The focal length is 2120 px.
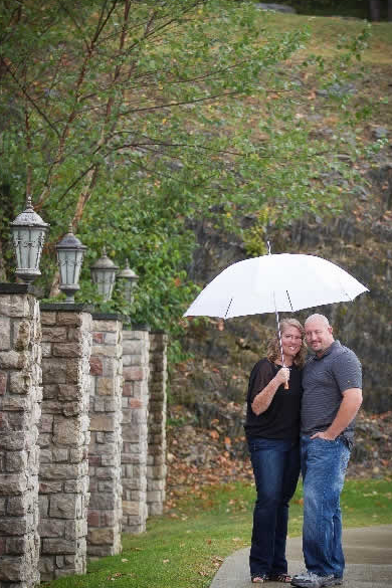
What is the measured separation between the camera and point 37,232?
18.1m

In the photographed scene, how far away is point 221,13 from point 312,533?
562 inches

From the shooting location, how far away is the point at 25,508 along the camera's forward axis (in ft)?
50.9

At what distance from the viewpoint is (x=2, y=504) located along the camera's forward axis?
1536 cm

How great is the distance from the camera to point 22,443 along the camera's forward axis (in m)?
15.3

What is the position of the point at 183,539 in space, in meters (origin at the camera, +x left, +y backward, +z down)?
(0.15, -25.59, 2.96)

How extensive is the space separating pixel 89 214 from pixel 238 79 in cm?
297

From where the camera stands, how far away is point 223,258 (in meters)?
50.4

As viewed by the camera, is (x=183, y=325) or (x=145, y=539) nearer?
(x=145, y=539)

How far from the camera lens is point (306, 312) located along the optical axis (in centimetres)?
4886

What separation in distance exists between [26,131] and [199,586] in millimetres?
13551

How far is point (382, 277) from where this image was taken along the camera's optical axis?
171ft

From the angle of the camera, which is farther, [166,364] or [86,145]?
[166,364]

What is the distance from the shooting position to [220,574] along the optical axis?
56.7 ft

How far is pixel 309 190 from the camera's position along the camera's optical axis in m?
29.9

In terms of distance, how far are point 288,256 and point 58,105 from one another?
1423cm

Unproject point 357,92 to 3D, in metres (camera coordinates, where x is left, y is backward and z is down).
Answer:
(-5.14, -67.61, -6.40)

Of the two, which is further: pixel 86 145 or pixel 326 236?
pixel 326 236

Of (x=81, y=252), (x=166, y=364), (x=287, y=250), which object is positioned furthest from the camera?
(x=287, y=250)

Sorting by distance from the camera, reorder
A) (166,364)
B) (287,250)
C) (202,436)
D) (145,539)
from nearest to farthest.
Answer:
1. (145,539)
2. (166,364)
3. (202,436)
4. (287,250)

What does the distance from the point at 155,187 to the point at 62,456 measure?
44.4 feet

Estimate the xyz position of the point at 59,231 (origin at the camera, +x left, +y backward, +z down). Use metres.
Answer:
(1.91, -29.81, -0.87)

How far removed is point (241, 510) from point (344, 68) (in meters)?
8.81
